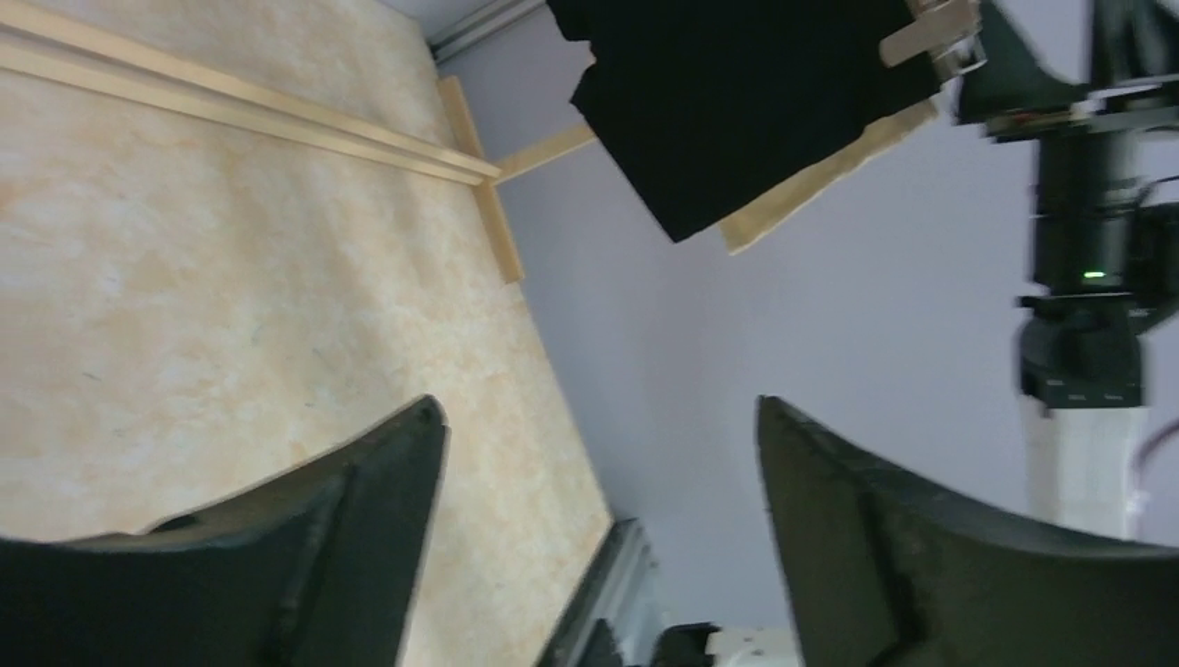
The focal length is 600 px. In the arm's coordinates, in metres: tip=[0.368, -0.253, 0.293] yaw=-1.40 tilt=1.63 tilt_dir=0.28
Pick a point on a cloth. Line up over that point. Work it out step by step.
Cloth: at (743, 100)
Going straight down, the gripper lands at: (12, 632)
Offset right in the picture ≈ 0.090 m
Offset up in the picture ≈ 0.315 m
Picture right, in the arm's axes = (cos(yaw), sin(yaw)) = (cos(-1.40), sin(-1.40)) = (0.170, -0.985)
Picture up, in the arm's axes = (-sin(yaw), cos(yaw)) = (0.985, 0.170)
Move = offset right × picture right + offset up × picture up = 0.090 × (0.170, -0.985) + 0.315 × (0.985, 0.170) = (0.326, -0.035) m
Target = tip + move = (0.368, -0.253) + (0.326, -0.035) = (0.694, -0.288) m
Length of the move = √(0.326² + (-0.035)²) = 0.328 m
Lined up already (within 0.02 m)? 0.328 ≥ 0.02, so no
